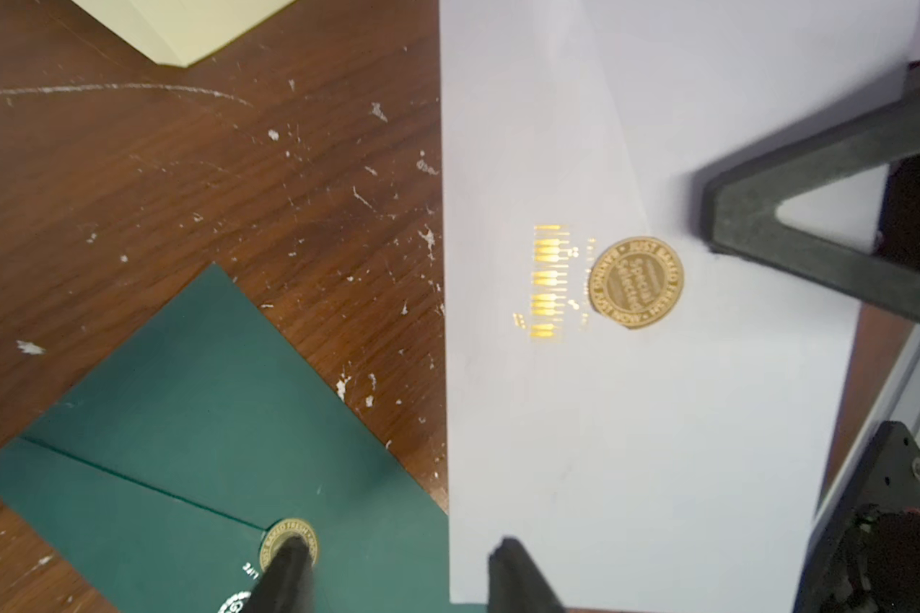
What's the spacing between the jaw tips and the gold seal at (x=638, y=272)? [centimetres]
8.6 cm
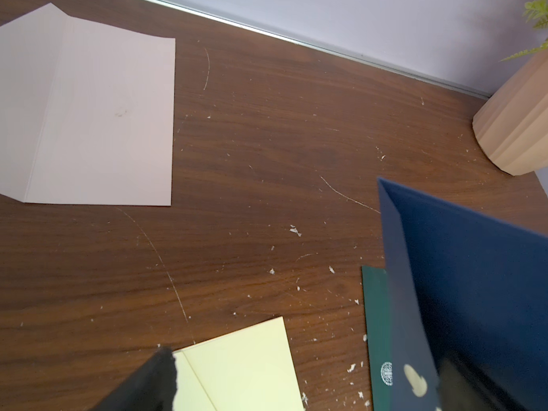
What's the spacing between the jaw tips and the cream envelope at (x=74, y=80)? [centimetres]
34.7 cm
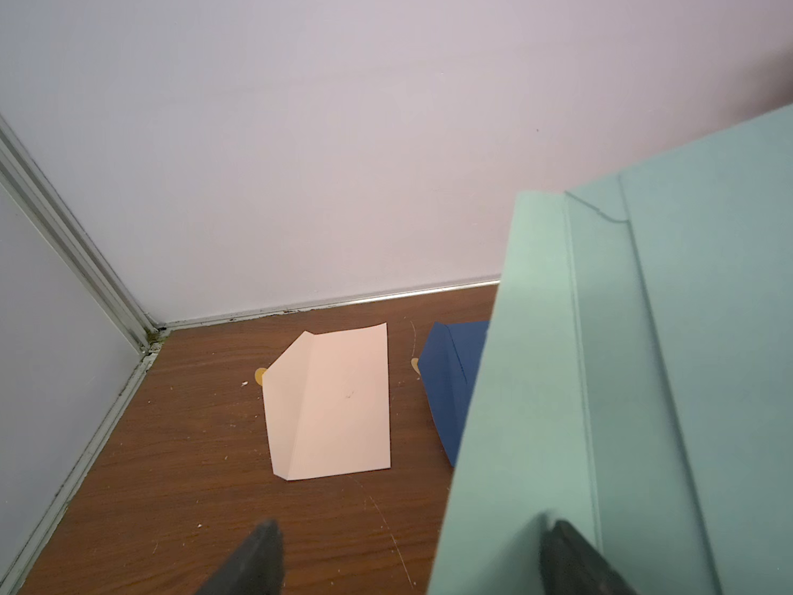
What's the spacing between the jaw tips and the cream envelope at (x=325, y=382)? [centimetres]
39.8 cm
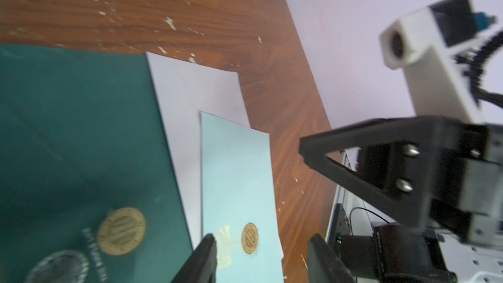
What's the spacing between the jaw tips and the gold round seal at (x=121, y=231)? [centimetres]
8.3 cm
